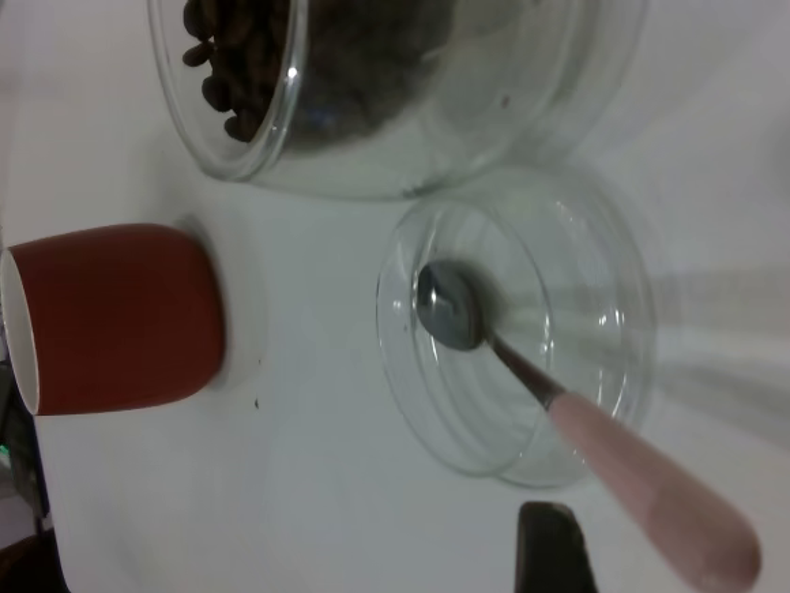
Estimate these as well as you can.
**Question:** Looking at the red cup, how wide is it? In millimeters, please.
**Answer:** 111 mm

**Question:** distance from camera to the red cup? In millimeters, please.
**Answer:** 382 mm

